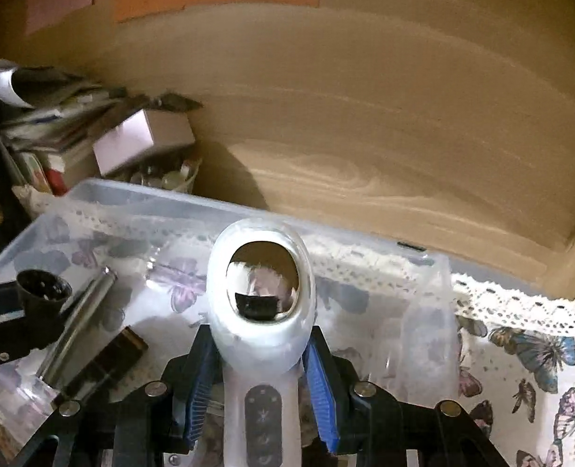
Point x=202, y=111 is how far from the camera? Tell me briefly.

The depth is 26.1cm.

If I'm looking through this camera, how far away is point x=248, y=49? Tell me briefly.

I'd say 21.5cm.

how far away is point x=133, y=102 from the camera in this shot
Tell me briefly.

Roughly 21.6cm from the viewpoint.

